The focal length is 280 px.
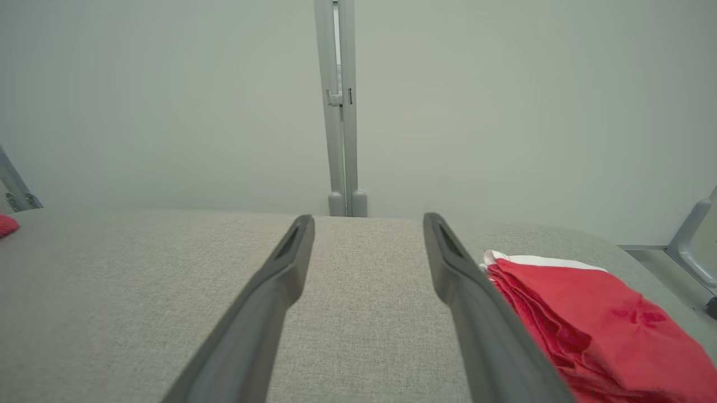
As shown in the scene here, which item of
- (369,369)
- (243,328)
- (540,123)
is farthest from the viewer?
(540,123)

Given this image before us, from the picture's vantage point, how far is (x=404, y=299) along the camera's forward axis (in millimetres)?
264

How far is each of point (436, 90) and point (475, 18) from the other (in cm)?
13.8

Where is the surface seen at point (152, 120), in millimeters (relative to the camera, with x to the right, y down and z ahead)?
(-470, -182, 620)

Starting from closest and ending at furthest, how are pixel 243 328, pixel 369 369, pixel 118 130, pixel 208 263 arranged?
1. pixel 243 328
2. pixel 369 369
3. pixel 208 263
4. pixel 118 130

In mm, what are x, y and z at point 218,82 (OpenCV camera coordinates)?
(-294, -247, 576)

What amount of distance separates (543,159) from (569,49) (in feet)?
0.700

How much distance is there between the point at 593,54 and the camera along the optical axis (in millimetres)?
496

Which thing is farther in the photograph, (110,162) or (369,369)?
(110,162)

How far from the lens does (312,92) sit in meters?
0.571

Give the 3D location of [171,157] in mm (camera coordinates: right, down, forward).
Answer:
(-447, -101, 657)

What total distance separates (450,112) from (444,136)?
1.97 inches

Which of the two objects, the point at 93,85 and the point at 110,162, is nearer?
the point at 93,85

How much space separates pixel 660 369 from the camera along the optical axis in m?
0.162

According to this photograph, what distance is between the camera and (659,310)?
22.3cm

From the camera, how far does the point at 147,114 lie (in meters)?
0.615

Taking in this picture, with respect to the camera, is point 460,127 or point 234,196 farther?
point 234,196

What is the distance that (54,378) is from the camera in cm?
19.5

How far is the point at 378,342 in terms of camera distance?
225mm

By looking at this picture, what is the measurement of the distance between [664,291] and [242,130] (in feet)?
2.376

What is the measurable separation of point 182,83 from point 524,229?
0.699 meters

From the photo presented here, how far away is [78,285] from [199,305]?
0.149 metres

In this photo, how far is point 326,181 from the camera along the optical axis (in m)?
0.653
